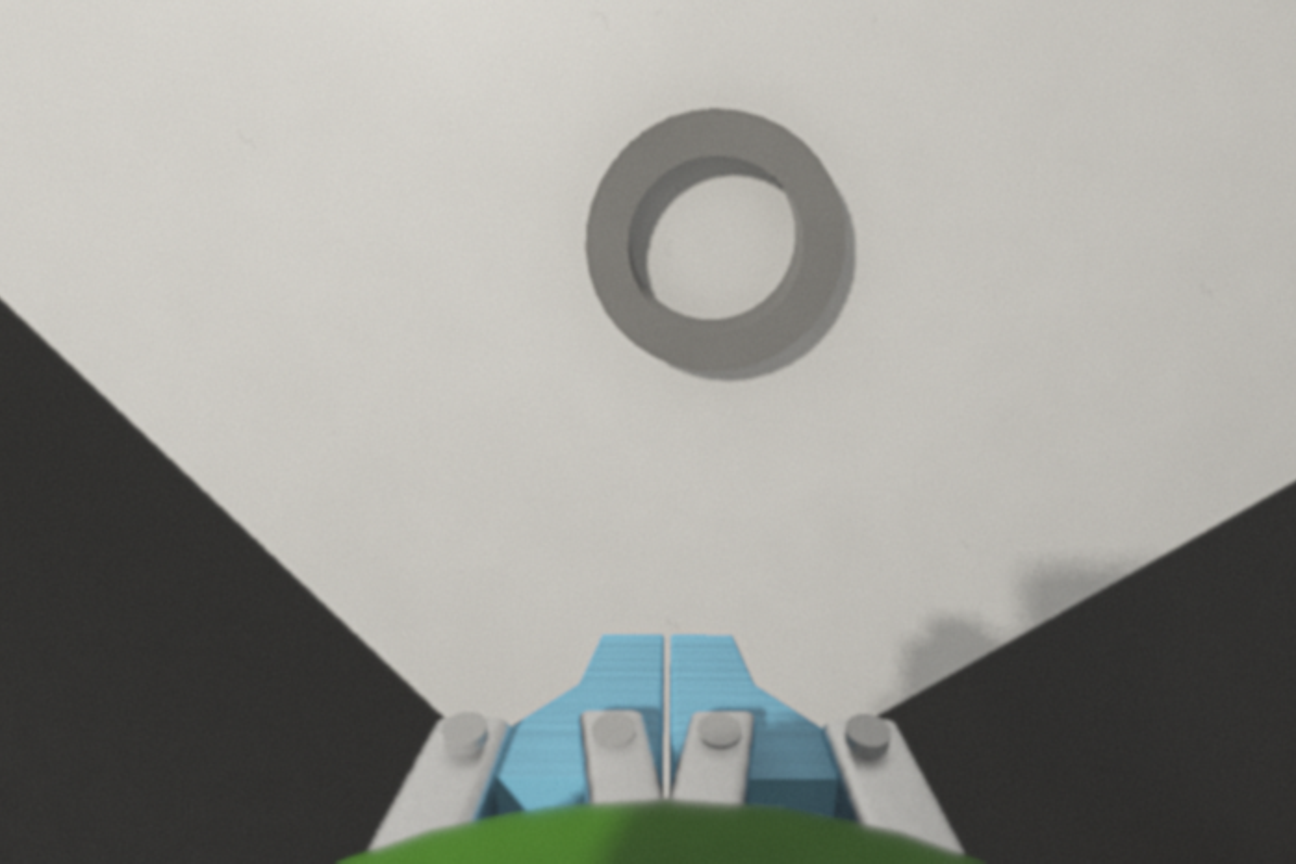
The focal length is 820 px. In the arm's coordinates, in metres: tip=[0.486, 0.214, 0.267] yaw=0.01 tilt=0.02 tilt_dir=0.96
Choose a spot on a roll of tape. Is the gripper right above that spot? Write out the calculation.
Roll of tape: at (798, 280)
Spot straight below the gripper: (662, 261)
Error right in the picture ≈ 0.060 m
Error up in the picture ≈ -0.004 m
Picture right, in the arm's axes = (cos(yaw), sin(yaw)) = (cos(0.01), sin(0.01)) = (1.000, 0.010)
Picture up, in the arm's axes = (-sin(yaw), cos(yaw)) = (-0.010, 1.000)
Move = error right × picture right + error up × picture up = 0.060 × (1.000, 0.010) + (-0.004) × (-0.010, 1.000) = (0.060, -0.003) m
New position = tip + move = (0.486, 0.214) + (0.060, -0.003) = (0.546, 0.211) m
Distance to move = √(0.060² + (-0.003)²) = 0.060 m
Lined up (within 0.02 m)? 0.060 ≥ 0.02, so no
